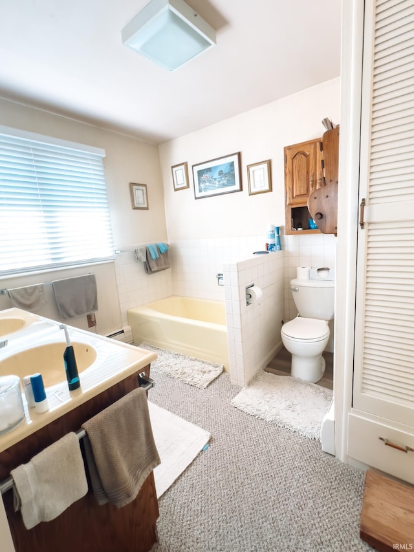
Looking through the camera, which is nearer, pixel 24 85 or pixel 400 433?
pixel 400 433

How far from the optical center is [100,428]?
749 mm

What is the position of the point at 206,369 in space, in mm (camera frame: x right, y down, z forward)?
(-9, 864, 2311)

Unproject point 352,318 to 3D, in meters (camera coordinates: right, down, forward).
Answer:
(0.68, 0.20, 1.17)

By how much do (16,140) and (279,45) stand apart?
218 cm

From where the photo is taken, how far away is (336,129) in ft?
4.61

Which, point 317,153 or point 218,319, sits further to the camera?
point 218,319

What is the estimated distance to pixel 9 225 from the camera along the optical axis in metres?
2.09

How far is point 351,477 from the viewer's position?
1271mm

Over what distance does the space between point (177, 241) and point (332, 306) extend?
82.0 inches

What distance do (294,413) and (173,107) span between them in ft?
9.17

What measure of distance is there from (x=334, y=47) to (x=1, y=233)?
2.87 metres

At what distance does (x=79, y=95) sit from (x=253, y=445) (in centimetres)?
292

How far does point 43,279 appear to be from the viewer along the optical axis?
229 centimetres

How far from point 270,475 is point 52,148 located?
9.97ft

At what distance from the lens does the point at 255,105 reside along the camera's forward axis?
2.47m

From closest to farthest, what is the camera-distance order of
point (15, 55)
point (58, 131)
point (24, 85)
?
1. point (15, 55)
2. point (24, 85)
3. point (58, 131)

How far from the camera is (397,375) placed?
1096mm

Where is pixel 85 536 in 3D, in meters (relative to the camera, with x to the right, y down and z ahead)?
(-0.40, 0.85, 0.82)

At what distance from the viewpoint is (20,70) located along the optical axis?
5.65 ft

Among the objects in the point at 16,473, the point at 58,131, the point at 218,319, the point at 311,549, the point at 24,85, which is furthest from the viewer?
the point at 218,319

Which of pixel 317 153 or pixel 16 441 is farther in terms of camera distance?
pixel 317 153

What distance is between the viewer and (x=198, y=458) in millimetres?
1448
